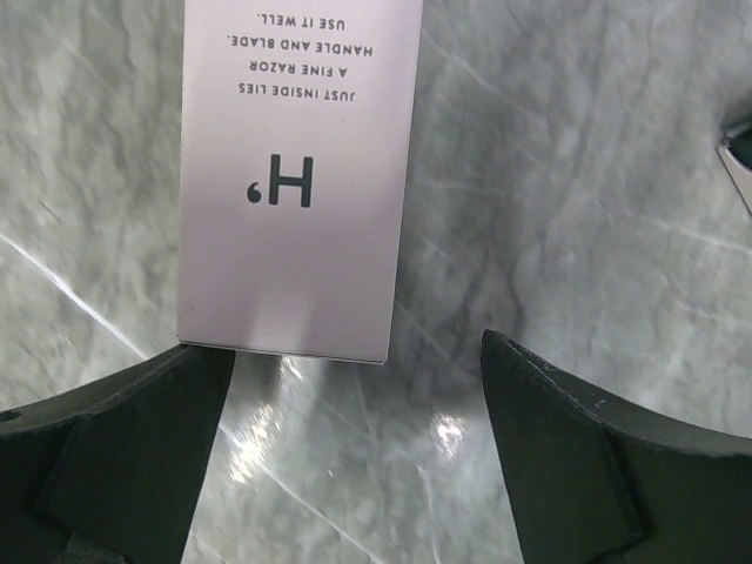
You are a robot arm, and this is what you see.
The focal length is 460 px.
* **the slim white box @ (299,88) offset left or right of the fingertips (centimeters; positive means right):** -1.2
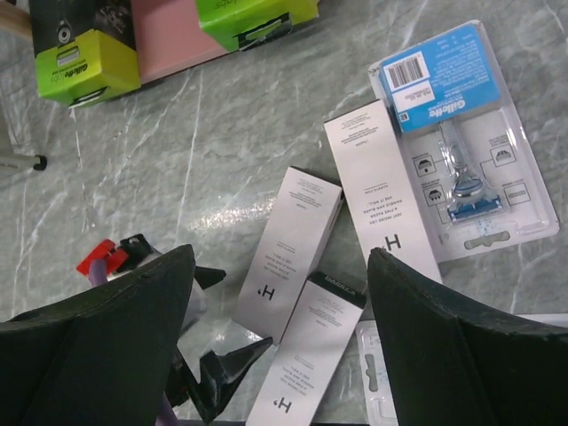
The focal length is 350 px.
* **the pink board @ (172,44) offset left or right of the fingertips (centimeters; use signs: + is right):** -13.0
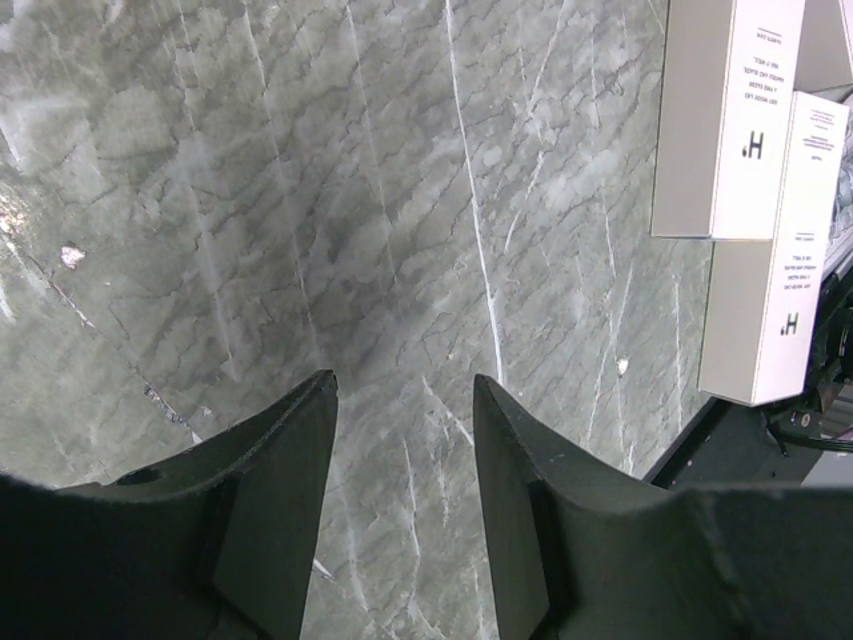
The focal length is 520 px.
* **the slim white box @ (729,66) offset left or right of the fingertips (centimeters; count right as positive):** 13.9
